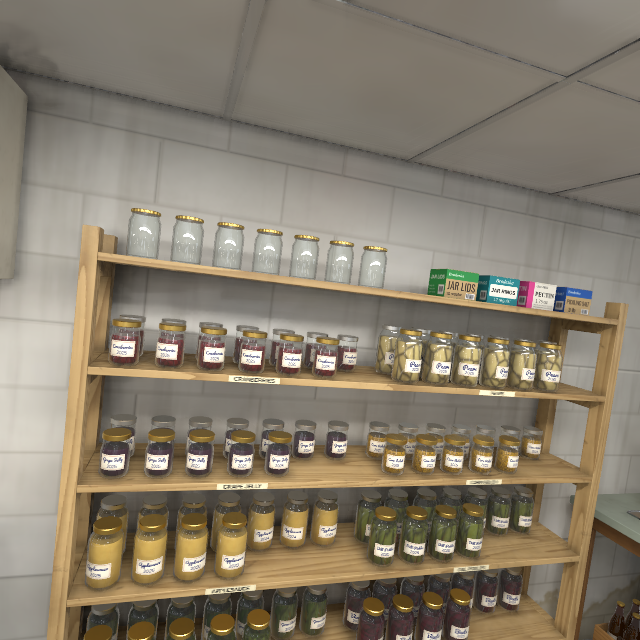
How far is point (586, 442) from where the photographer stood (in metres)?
1.64

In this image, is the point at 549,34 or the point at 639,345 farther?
the point at 639,345

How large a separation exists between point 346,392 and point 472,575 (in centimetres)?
86.3

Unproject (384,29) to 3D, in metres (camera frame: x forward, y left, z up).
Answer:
(0.843, -0.124, 0.558)

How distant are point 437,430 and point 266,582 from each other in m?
0.74

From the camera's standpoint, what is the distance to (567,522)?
2.00 meters

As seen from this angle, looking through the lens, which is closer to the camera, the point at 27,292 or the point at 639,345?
the point at 27,292

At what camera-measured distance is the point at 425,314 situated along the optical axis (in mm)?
1688

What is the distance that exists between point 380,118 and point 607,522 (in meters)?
1.77

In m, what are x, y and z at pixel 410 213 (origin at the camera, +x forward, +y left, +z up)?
(1.629, -0.336, 0.396)

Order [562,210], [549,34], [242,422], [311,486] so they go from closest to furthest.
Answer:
[549,34]
[311,486]
[242,422]
[562,210]

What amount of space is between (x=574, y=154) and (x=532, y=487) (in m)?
1.32

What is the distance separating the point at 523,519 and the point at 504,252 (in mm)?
1055

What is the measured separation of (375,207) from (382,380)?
0.64 m

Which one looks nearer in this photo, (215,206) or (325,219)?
(215,206)

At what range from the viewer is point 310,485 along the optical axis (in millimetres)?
1274

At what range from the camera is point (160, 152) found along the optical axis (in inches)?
53.59

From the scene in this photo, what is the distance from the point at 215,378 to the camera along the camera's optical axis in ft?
3.82

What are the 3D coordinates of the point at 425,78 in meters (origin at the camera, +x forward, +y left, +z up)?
(1.007, -0.242, 0.554)

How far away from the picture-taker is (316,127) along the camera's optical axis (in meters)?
1.39

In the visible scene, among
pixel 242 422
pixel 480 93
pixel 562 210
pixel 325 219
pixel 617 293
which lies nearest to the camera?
pixel 480 93

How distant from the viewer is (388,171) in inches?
62.53

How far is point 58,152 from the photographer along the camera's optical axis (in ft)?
4.20
